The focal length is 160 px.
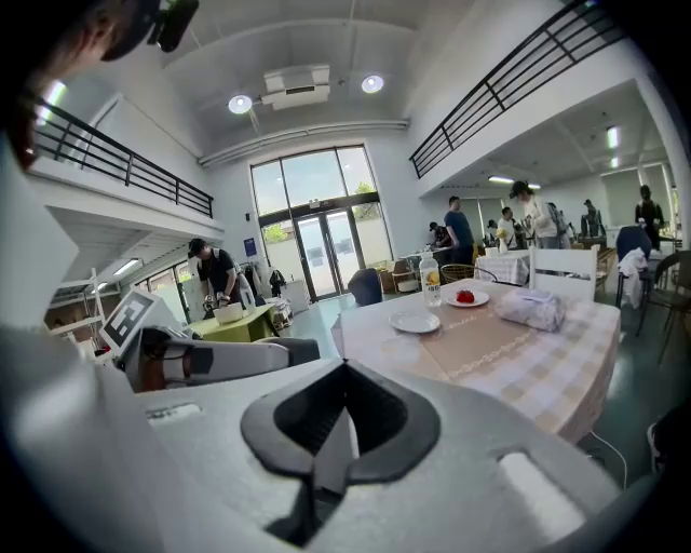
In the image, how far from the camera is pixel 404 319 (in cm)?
49.0

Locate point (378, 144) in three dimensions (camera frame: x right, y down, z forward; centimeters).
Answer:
(96.5, -401.7, 406.8)

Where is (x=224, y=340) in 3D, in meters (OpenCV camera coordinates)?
(-0.844, 0.437, 0.931)

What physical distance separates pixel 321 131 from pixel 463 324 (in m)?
5.254

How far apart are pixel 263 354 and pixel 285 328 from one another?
316.2 centimetres

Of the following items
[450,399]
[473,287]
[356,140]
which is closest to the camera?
[450,399]

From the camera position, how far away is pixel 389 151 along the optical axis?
4120 mm

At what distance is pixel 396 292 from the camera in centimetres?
361.4

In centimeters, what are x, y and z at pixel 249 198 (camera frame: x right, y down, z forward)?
(-257.6, -212.1, 374.5)

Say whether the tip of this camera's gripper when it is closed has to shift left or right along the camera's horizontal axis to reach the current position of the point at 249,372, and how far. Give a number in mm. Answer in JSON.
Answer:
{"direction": "left", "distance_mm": 63}

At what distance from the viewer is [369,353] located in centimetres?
37.2

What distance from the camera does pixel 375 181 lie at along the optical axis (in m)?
4.264

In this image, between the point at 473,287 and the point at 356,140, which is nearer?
the point at 473,287

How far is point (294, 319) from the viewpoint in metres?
3.408

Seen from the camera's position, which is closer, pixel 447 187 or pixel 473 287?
pixel 473 287

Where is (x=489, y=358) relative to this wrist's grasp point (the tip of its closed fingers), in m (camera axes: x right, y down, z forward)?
(0.280, 0.101, 0.126)

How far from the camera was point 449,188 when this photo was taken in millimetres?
4337

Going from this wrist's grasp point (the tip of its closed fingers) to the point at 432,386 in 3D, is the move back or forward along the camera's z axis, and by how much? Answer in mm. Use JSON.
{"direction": "back", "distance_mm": 43}

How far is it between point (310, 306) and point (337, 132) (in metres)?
4.983

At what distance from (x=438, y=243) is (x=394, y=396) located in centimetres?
420.3

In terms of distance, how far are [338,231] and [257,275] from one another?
94.58 inches

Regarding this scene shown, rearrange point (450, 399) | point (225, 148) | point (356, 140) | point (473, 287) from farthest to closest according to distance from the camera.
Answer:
1. point (356, 140)
2. point (225, 148)
3. point (473, 287)
4. point (450, 399)

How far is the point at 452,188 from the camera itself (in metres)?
4.337

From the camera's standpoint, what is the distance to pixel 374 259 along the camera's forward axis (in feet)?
15.056

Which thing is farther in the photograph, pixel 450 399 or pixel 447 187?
pixel 447 187

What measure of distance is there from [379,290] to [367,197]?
3.607 m

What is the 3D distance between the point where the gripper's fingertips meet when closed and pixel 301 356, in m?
0.044
